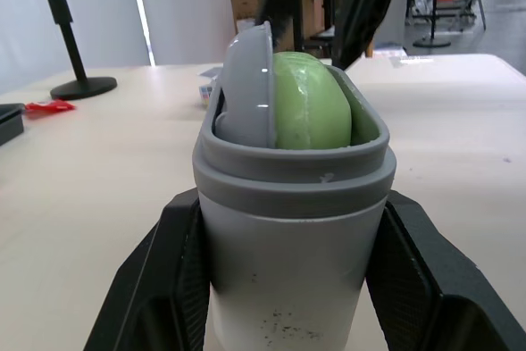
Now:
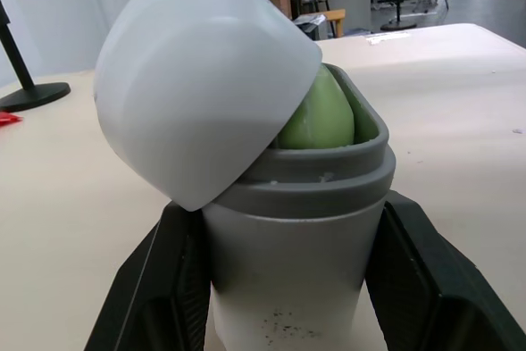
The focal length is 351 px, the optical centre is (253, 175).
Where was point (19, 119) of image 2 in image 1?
[73, 107]
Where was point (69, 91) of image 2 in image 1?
[116, 85]
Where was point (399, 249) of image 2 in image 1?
on the gripper
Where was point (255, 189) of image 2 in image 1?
moved
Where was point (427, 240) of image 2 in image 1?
on the gripper
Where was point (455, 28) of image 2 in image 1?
[477, 56]
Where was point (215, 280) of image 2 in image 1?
on the gripper
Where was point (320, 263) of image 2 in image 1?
on the gripper
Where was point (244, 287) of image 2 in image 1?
on the gripper
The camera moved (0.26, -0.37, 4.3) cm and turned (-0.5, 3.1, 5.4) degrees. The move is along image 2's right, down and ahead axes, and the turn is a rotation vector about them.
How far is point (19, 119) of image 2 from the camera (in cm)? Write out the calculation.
Match in image 1: (73, 107)
Lens distortion: small
With the camera's turn undone = (73, 107) rotated by (0.5, -3.1, -5.4) degrees = (42, 120)
Parallax in x = 42 - 19 = 23 px
Pixels from centre = 42 - 253 = -211 px
Depth = (focal length * move right - pixels from centre * move ahead) / parallax = (351 * 0.26 - (-211) * 4.3) / 23 = (91.26 - (-907.3)) / 23 = 998.56 / 23 = 43.4 cm
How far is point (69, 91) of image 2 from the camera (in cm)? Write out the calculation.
Match in image 1: (116, 85)
Lens distortion: small
With the camera's turn undone = (116, 85) rotated by (0.5, -3.1, -5.4) degrees = (85, 94)
Parallax in x = 85 - 69 = 16 px
Pixels from centre = 85 - 253 = -168 px
Depth = (focal length * move right - pixels from centre * move ahead) / parallax = (351 * 0.26 - (-168) * 4.3) / 16 = (91.26 - (-722.4)) / 16 = 813.66 / 16 = 50.9 cm
